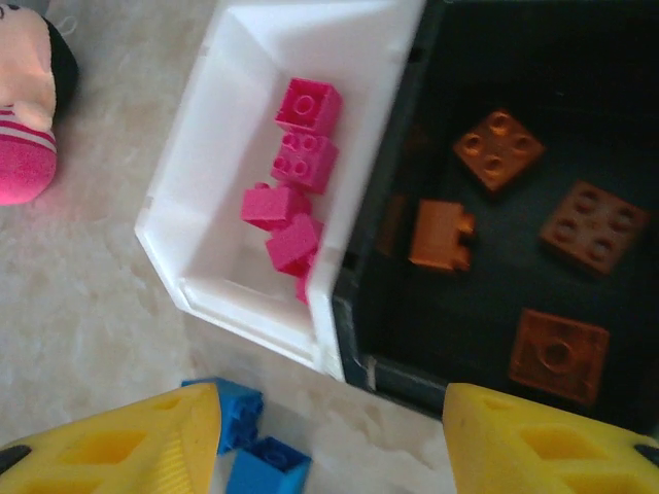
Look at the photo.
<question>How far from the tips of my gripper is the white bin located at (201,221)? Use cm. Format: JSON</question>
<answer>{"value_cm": 17.7}</answer>
